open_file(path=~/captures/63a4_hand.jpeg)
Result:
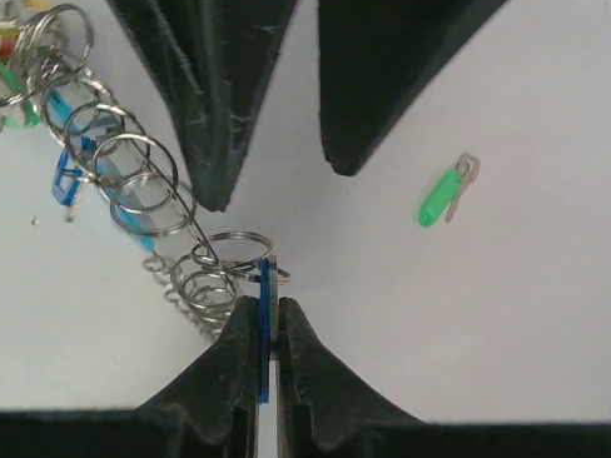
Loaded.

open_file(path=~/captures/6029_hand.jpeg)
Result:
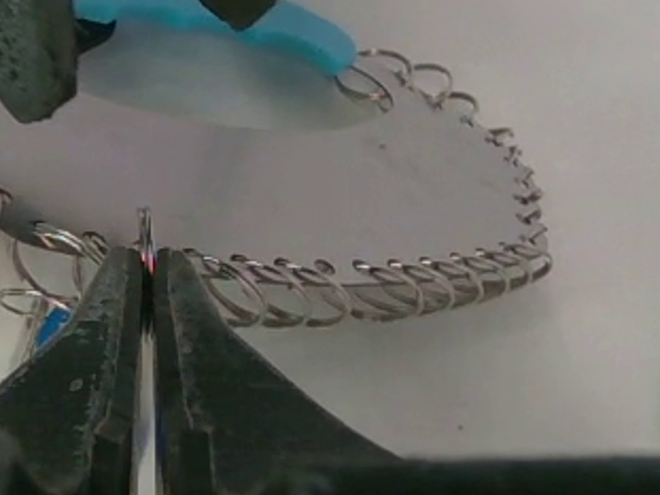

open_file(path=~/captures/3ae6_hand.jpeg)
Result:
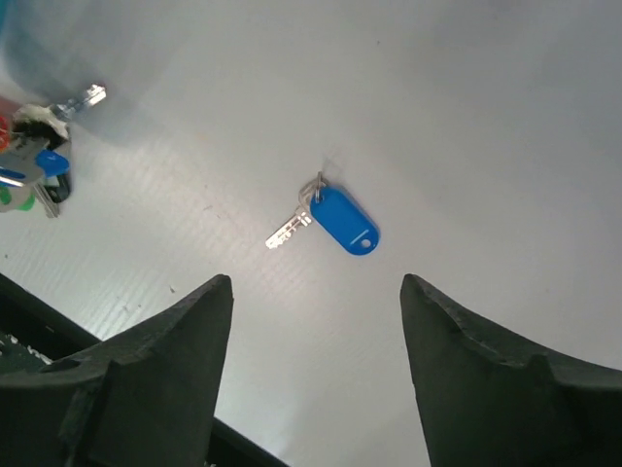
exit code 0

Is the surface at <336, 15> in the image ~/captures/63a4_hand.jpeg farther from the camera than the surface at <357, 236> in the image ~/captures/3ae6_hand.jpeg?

nope

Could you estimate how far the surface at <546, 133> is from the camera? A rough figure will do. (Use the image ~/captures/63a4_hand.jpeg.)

46 cm

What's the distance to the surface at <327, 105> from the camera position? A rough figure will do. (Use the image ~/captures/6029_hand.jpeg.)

27 cm

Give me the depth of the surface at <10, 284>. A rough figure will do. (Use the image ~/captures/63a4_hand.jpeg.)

26 cm

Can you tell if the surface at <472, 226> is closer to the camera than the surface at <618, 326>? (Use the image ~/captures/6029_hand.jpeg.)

yep

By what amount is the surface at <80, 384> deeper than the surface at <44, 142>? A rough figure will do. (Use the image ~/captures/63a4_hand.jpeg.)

4 cm

